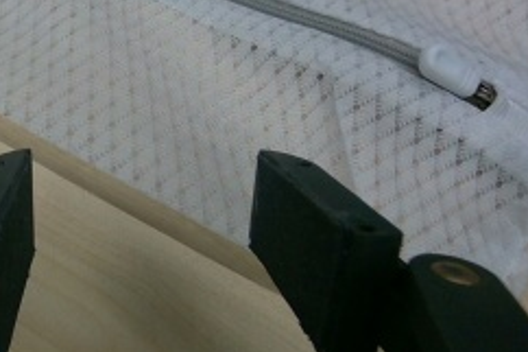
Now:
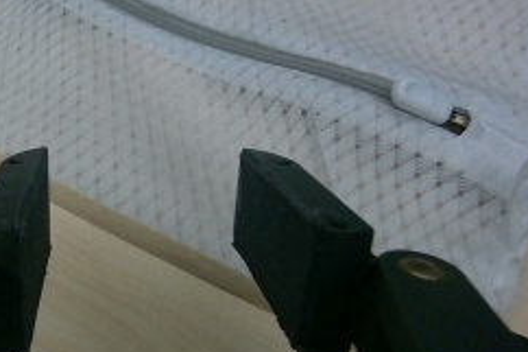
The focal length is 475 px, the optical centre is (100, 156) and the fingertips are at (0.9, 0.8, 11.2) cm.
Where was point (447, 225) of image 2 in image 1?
[465, 206]
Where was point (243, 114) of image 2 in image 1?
[252, 74]
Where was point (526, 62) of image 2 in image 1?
out of view
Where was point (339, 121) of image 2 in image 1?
[359, 88]
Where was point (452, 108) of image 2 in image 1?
[480, 81]
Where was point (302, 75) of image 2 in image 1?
[320, 35]
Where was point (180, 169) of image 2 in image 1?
[182, 131]
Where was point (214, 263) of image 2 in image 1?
[216, 236]
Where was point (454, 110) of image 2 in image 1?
[481, 83]
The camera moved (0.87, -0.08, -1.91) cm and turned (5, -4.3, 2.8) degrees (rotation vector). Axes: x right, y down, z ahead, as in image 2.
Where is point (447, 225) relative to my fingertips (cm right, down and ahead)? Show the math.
In image 1: (465, 206)
Lens distortion: small
With the camera's turn undone = (465, 206) rotated by (-5, 4.3, -2.8) degrees = (534, 233)
Disparity in x = 534 - 447 = 87 px
Pixels from centre = 534 - 100 = 434 px
Depth = (focal length * move right - pixels from centre * move ahead) / disparity = (475 * 0.87 - 434 * (-1.91)) / 87 = (413.25 - (-828.94)) / 87 = 1242.19 / 87 = 14.3 cm
Right of the camera ≈ 10.6 cm
Down from the camera ≈ 2.1 cm
From the fingertips = (right, down, depth) - fingertips = (10.6, 2.1, 14.3) - (0.9, 0.8, 11.2) = (9.7, 1.3, 3.1) cm
Between the fingers? no
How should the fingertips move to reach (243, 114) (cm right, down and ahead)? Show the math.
In image 1: (252, 74)
Lens distortion: small
With the camera's turn undone = (252, 74) rotated by (-5, 4.3, -2.8) degrees = (287, 106)
Disparity in x = 287 - 243 = 44 px
Pixels from centre = 287 - 100 = 187 px
Depth = (focal length * move right - pixels from centre * move ahead) / disparity = (475 * 0.87 - 187 * (-1.91)) / 44 = (413.25 - (-357.17)) / 44 = 770.42 / 44 = 17.5 cm
Right of the camera = (x - centre x) * depth / focal length = (243 - 100) * 17.5 / 475 = 5.3 cm
Down from the camera = (y - centre y) * depth / focal length = (114 - 156) * 17.5 / 475 = -1.5 cm
From the fingertips = (right, down, depth) - fingertips = (5.3, -1.5, 17.5) - (0.9, 0.8, 11.2) = (4.4, -2.3, 6.3) cm
Between the fingers? no
